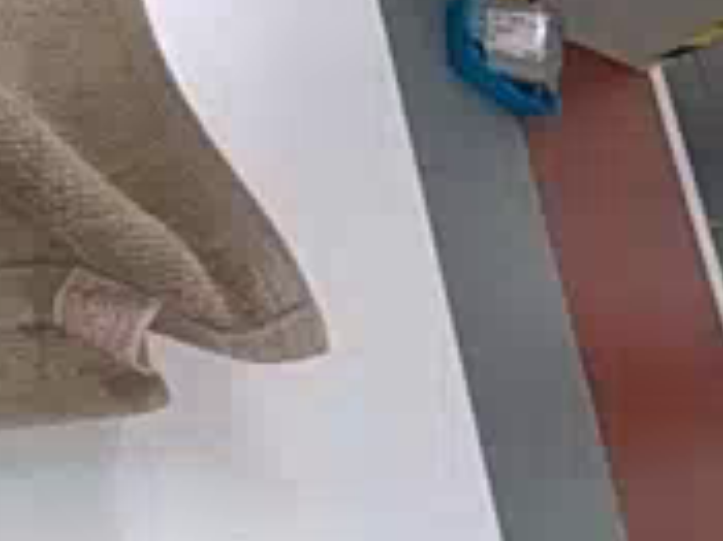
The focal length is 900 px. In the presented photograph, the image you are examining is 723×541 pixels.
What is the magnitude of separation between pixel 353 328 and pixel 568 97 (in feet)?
7.343

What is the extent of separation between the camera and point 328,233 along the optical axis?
33.3 cm

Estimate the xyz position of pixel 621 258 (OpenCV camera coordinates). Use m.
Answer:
(0.653, -0.028, 2.382)

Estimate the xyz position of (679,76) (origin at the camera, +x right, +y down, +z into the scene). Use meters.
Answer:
(1.032, -0.635, 3.113)

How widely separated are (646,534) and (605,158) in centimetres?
99.6

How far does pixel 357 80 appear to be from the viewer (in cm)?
37.7

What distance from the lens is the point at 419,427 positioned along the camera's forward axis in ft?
1.099

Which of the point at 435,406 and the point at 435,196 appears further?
the point at 435,196

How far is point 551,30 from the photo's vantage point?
6.902ft

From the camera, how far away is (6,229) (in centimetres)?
23.8

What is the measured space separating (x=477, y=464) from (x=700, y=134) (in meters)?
2.982

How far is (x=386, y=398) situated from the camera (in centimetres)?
32.7

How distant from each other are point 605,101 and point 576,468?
3.795 feet

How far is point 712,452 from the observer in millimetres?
2417

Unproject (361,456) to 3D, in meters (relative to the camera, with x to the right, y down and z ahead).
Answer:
(-0.001, 0.064, 0.309)

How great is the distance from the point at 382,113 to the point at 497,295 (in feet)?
5.077

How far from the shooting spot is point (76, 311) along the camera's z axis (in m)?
0.241

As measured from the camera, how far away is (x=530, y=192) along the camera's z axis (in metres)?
2.139

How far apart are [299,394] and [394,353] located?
0.175ft
